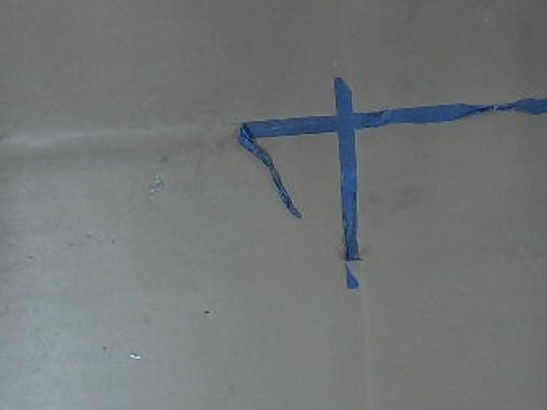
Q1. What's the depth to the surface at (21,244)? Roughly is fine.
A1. The surface at (21,244) sits about 46 centimeters away.

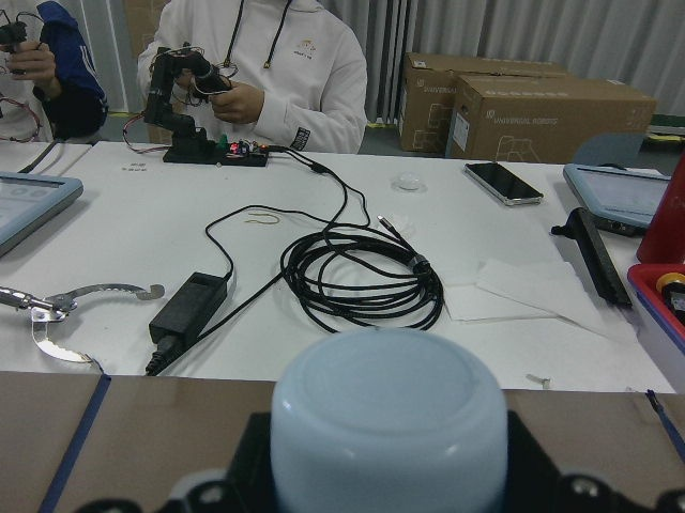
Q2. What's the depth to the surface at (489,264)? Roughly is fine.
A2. The surface at (489,264) sits about 73 centimeters away.

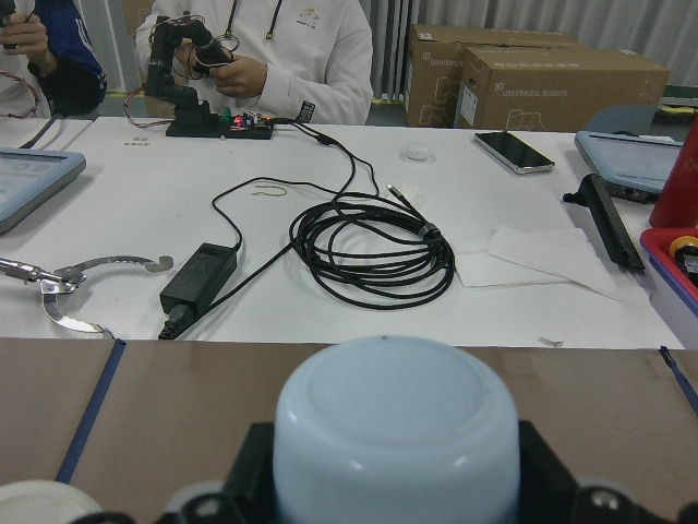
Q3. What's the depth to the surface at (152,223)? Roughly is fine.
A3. The surface at (152,223) sits about 72 centimeters away.

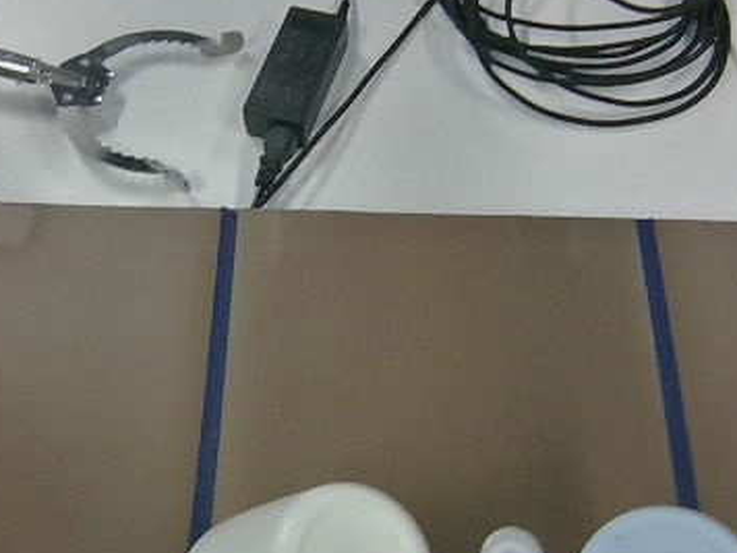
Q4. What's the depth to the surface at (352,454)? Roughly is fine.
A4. The surface at (352,454) sits about 48 centimeters away.

